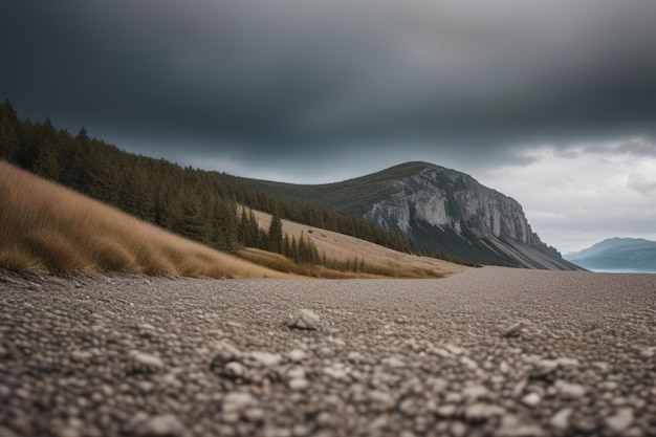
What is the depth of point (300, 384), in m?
3.935
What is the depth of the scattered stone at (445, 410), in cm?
331.6
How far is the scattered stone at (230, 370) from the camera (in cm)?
406.6
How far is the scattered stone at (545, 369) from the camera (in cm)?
435.2
